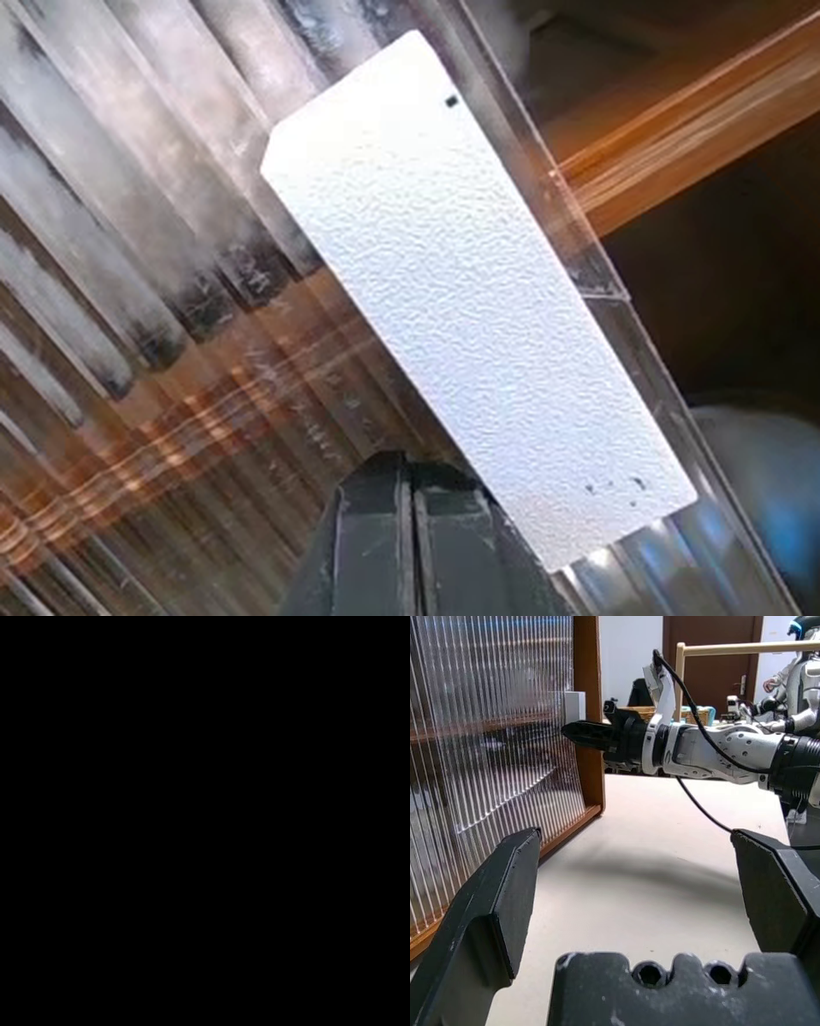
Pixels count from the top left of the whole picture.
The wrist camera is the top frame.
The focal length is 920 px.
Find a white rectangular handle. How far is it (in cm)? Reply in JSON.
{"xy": [472, 293], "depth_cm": 9.3}
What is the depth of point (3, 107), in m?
0.11
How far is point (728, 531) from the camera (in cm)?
11.8
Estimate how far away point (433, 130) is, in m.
0.09
